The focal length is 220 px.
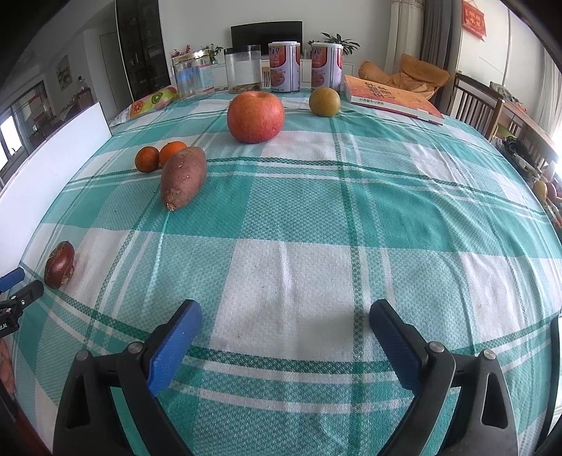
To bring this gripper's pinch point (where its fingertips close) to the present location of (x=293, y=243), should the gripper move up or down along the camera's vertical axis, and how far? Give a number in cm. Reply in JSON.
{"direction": "up", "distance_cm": 3.5}

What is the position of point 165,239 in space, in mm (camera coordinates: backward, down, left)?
(-147, -1, 90)

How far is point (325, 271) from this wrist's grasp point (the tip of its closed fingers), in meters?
0.03

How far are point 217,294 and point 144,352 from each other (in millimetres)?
62

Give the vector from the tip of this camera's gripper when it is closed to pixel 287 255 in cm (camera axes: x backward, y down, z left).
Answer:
(-0.8, -2.7, -0.1)

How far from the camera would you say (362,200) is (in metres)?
0.17

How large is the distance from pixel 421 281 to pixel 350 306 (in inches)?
2.16

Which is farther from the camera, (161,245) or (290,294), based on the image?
(161,245)

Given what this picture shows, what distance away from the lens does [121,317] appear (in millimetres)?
107

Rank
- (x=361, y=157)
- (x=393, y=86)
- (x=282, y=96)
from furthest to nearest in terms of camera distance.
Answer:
(x=393, y=86), (x=282, y=96), (x=361, y=157)

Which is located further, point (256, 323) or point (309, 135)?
point (309, 135)

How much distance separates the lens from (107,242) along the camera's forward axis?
0.15 metres

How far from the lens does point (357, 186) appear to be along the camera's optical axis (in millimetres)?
178

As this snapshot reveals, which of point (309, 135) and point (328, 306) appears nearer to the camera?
point (328, 306)

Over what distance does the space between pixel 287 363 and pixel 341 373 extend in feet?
0.09

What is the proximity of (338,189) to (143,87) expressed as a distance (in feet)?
11.99

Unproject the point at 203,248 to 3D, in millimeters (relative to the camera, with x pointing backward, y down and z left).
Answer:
(-141, 5, 55)

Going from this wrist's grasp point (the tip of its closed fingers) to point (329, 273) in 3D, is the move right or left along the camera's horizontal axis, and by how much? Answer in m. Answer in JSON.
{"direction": "right", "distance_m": 0.026}

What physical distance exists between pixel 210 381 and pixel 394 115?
441mm

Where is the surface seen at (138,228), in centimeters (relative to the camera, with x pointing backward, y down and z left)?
(-15.4, -1.1, 12.4)

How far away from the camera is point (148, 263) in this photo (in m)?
0.13

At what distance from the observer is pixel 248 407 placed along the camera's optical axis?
0.08 meters

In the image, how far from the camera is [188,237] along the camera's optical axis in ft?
0.48

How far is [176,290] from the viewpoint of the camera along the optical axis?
12.1cm

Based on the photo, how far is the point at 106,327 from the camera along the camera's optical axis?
0.10 m

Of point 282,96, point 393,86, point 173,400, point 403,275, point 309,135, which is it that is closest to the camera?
point 173,400

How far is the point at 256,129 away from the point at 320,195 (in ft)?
0.35
